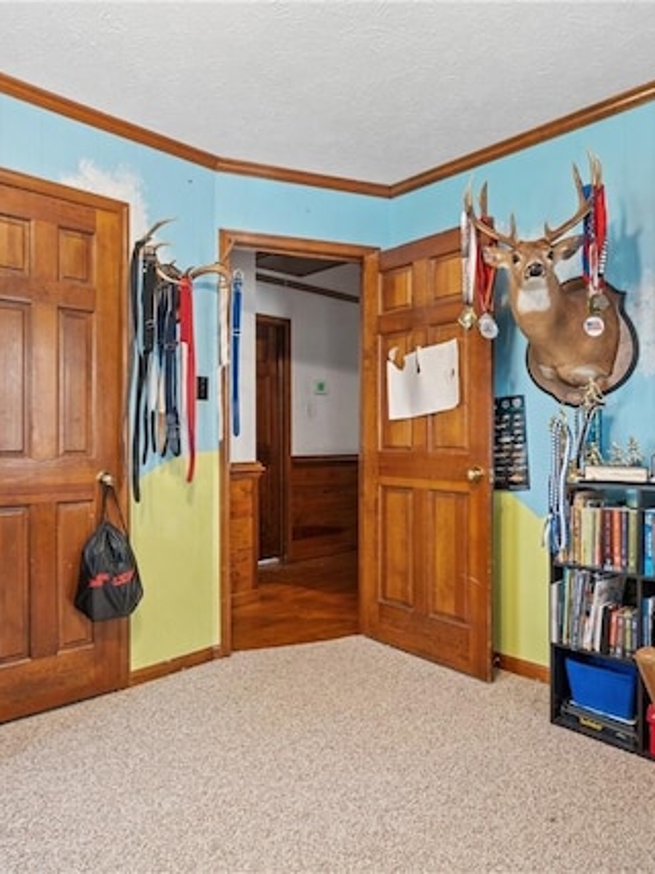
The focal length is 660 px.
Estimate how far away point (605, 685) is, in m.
2.596
